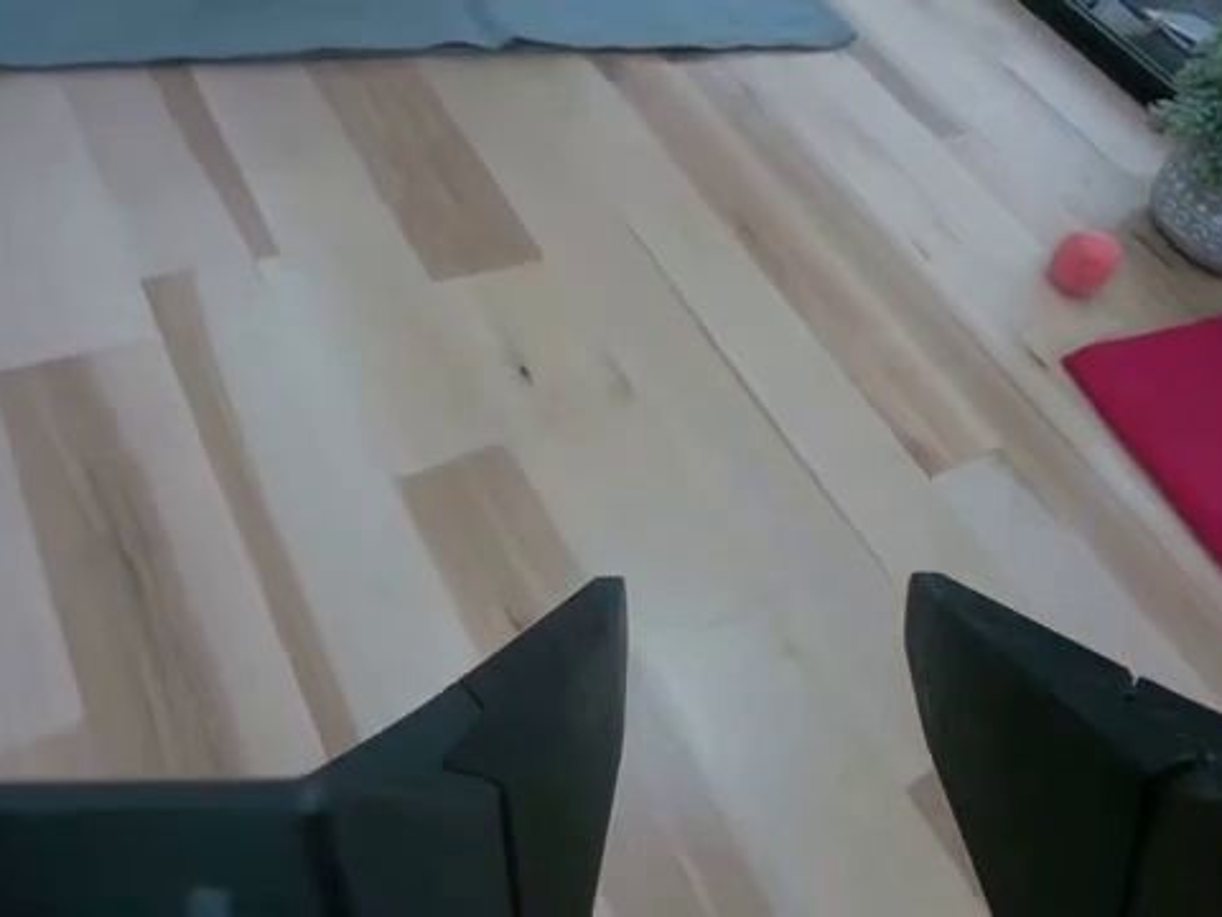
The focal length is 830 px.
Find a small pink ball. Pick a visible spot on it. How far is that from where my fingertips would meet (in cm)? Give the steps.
Where the fingertips would meet: pixel (770, 604), depth ~ 10.9 cm
Small pink ball: pixel (1085, 258), depth ~ 39.9 cm
Ahead = object depth - fingertip depth = 39.9 - 10.9 = 29.0 cm
Right of the fingertips ~ 18.2 cm
Down from the fingertips ~ -11.8 cm
Total distance = sqrt(ahead**2 + right**2 + down**2) = sqrt(29.0**2 + 18.2**2 + (-11.8)**2) = 36.2 cm
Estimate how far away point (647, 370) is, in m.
0.30
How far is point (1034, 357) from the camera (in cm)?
37.4
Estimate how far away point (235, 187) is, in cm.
29.5
